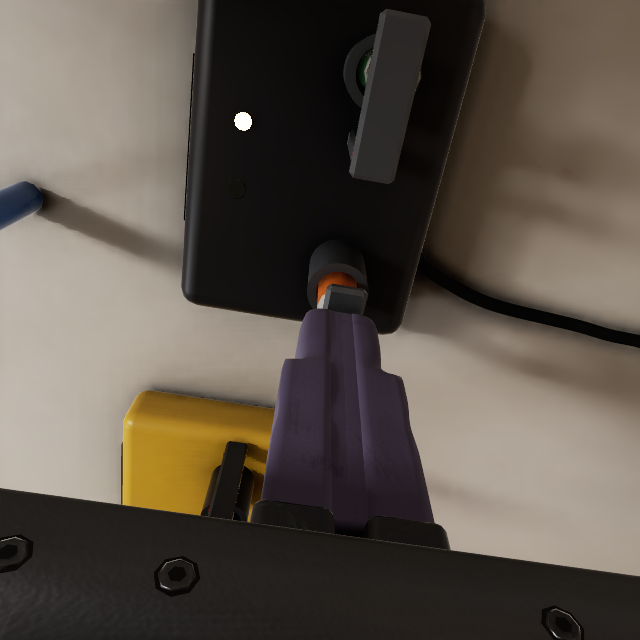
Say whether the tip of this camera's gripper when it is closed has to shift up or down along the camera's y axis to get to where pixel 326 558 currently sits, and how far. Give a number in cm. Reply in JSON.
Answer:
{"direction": "down", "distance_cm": 1.8}

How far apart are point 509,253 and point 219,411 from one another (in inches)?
6.26

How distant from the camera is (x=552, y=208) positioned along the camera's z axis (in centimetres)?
23.1

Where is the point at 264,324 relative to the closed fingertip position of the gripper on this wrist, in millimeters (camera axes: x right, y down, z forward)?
(-31, -8, 106)

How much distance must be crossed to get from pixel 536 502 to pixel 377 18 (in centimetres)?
26.9

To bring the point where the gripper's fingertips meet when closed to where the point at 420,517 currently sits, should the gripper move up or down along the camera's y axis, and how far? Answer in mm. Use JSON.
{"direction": "down", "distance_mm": 21}

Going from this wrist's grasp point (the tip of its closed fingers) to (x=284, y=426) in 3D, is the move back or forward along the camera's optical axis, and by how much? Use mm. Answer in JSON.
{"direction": "back", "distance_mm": 56}

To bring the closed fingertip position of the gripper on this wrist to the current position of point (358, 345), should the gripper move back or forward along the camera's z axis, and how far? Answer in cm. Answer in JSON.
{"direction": "back", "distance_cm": 2.3}

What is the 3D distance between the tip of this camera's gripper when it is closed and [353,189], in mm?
71

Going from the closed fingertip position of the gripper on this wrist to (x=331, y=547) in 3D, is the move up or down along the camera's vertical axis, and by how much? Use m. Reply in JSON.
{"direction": "down", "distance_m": 0.017}

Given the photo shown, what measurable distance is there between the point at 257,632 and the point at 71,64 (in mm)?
224

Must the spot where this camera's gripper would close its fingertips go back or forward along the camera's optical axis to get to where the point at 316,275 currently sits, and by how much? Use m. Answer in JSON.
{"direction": "forward", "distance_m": 0.028}

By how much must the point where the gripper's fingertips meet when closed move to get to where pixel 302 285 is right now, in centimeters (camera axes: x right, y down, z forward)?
(-1.1, -2.4, 5.8)

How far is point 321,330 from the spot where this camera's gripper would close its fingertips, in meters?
0.021

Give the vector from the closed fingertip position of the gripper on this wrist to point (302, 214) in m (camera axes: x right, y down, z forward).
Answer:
(-0.010, -0.050, 0.045)

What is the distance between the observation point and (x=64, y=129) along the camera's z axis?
0.721ft

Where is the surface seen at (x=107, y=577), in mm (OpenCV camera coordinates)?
(-22, 27, 55)

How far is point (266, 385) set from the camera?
10.84 inches

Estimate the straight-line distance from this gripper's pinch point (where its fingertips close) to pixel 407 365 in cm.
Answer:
12.3

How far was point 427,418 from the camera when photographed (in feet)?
0.928
